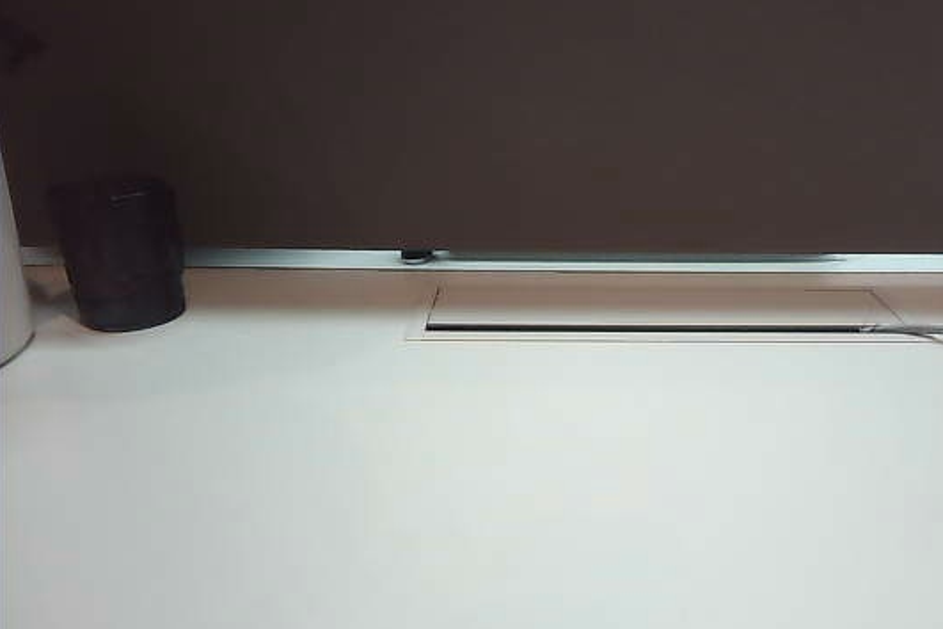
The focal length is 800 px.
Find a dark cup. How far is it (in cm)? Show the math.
Position in the image: (119, 231)
Opposite edges: (107, 177), (134, 330)
Size in the image = √((134 − 107)² + (330 − 177)²) = 155 px
Actual size ≈ 11.1 cm
Depth = focal length × actual size ÷ size in the image = 800 × 11.1 ÷ 155 = 57.3 cm
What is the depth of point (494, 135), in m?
0.670
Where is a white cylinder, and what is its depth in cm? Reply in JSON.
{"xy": [13, 302], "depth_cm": 55.1}
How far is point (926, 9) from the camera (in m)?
0.632
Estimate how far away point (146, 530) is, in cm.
39.4
